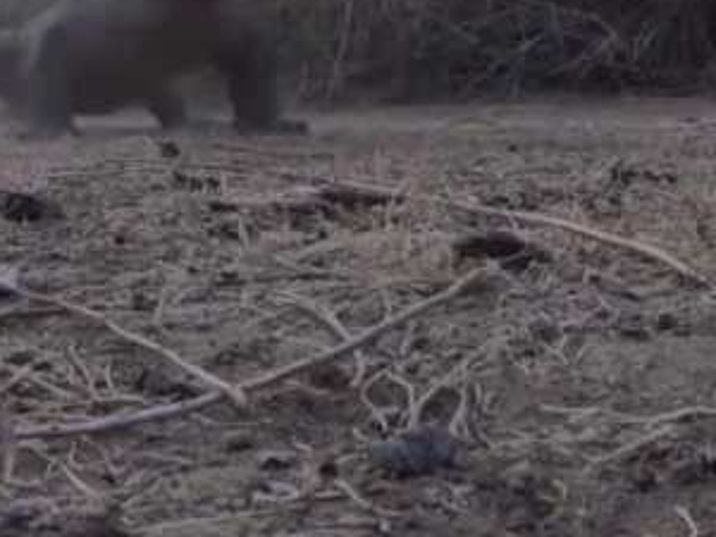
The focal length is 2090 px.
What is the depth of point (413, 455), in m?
3.121
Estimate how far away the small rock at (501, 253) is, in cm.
462.9
